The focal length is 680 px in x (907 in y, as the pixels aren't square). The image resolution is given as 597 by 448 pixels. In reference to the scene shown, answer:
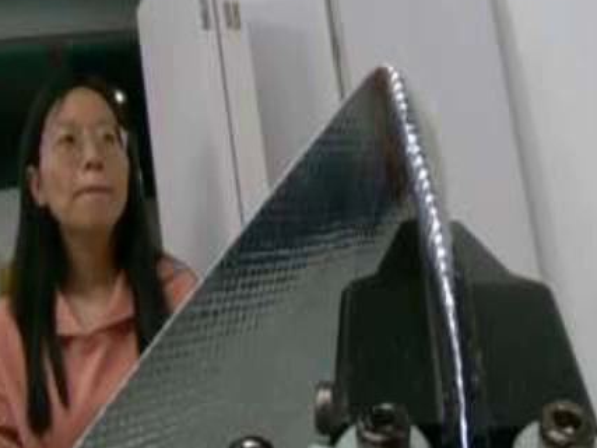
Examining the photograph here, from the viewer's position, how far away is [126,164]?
3.876ft

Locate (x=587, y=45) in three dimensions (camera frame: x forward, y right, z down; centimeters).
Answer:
(136.7, 60.4, -27.8)

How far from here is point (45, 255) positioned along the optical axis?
1.161 meters

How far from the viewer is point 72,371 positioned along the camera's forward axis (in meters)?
1.105

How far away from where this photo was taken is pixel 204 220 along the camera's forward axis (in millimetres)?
1345

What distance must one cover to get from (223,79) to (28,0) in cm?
348.8

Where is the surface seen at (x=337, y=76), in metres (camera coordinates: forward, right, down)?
(1.517, 0.090, -0.242)

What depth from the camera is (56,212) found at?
1137 millimetres

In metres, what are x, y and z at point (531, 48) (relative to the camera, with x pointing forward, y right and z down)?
(1.557, 0.550, -0.307)

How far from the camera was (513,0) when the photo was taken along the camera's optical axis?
1.616 meters

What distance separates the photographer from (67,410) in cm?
108.7

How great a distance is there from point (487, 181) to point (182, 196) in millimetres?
693

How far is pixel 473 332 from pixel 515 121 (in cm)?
162.8

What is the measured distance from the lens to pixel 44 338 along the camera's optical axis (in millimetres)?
1117

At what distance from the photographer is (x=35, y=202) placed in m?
1.183
